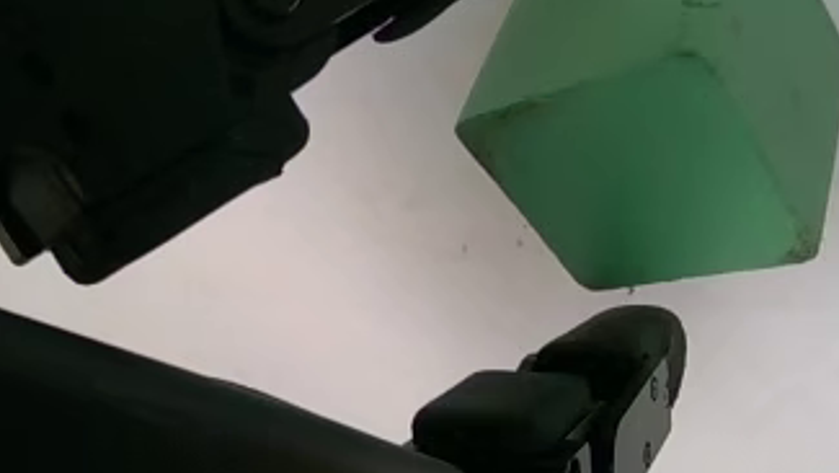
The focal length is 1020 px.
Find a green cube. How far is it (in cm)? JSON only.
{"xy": [659, 94], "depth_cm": 15.3}
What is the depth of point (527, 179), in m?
0.18
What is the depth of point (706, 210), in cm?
16.8
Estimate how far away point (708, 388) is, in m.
0.30
